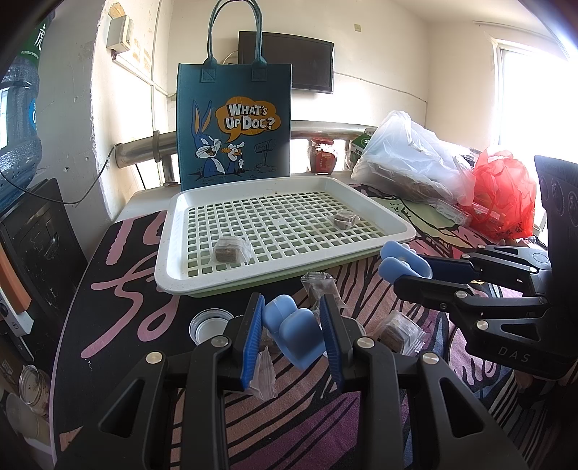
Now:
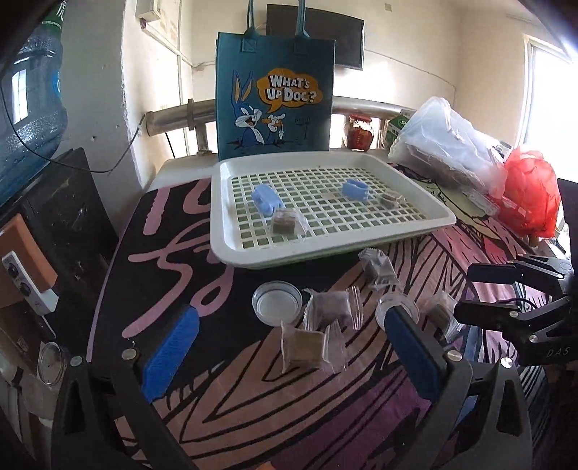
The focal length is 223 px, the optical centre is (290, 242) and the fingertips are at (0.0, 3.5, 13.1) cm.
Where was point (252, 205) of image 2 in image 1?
[204, 235]
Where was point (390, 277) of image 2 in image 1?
[335, 300]
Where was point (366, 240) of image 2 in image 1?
[308, 263]
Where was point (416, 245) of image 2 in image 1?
[371, 265]
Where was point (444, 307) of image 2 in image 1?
[395, 327]
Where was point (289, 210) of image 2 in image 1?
[232, 238]
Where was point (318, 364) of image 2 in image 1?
[247, 390]
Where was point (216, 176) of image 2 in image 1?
[172, 208]
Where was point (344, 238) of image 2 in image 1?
[285, 262]
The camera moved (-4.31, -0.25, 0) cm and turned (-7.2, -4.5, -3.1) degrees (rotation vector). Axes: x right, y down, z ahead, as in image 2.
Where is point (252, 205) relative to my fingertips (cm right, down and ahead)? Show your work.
Same point in image 1: (204, 235)
Lens distortion: too large to triangulate
Depth: about 28.8 cm
Right of the camera = (x - centre x) * depth / focal length = (252 - 290) * 28.8 / 223 = -4.9 cm
Down from the camera = (y - centre y) * depth / focal length = (205 - 242) * 28.8 / 223 = -4.8 cm
From the fingertips = (right, down, depth) - fingertips = (-4.9, -4.8, 28.8) - (0.0, 3.5, 13.1) = (-4.9, -8.3, 15.7) cm
Between the fingers? no
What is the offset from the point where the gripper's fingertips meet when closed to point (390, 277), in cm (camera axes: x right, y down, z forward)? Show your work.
Same point in image 1: (335, 300)
Lens distortion: too large to triangulate
Depth: about 19.7 cm
Right of the camera: about 9.7 cm
Down from the camera: about 3.3 cm
From the fingertips = (right, down, depth) - fingertips = (9.7, 3.3, 19.7) - (0.0, 3.5, 13.1) = (9.7, -0.2, 6.6) cm
Between the fingers? no
